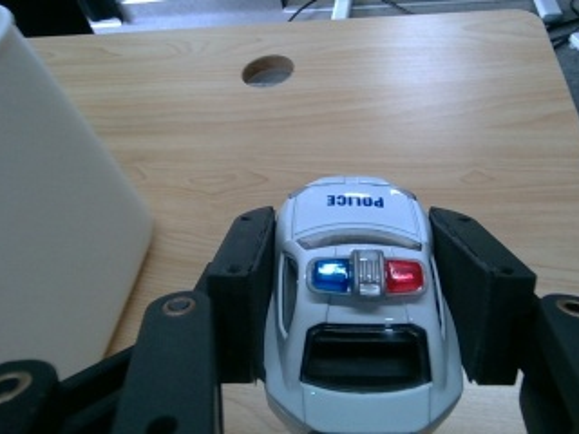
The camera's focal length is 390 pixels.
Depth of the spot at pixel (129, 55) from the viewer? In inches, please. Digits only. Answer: 16.9
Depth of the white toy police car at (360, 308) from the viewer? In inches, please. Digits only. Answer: 2.7
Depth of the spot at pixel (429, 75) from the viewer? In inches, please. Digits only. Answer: 12.8
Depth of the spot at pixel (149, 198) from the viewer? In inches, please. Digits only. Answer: 11.8
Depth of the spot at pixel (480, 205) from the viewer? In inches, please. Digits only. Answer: 9.6
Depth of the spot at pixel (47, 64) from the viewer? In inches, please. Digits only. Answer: 17.6
